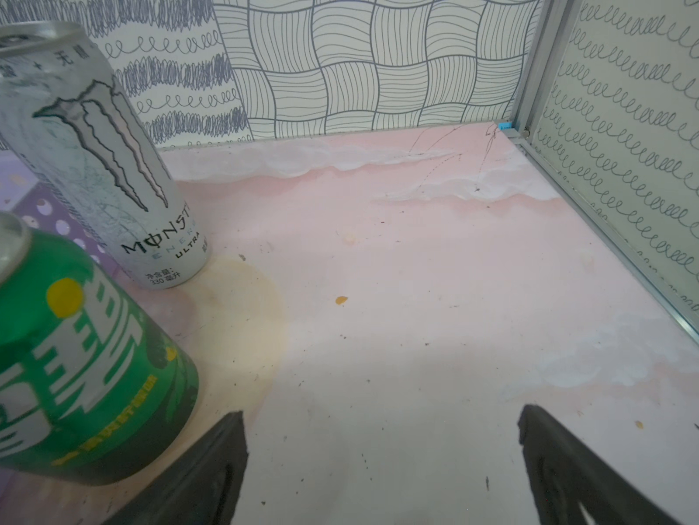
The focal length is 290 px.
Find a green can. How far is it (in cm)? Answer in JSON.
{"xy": [83, 383], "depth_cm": 10.4}
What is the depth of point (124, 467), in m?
0.135
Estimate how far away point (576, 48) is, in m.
0.357
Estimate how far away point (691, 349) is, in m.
0.192
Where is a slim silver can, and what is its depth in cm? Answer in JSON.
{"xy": [42, 88], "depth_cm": 12.9}
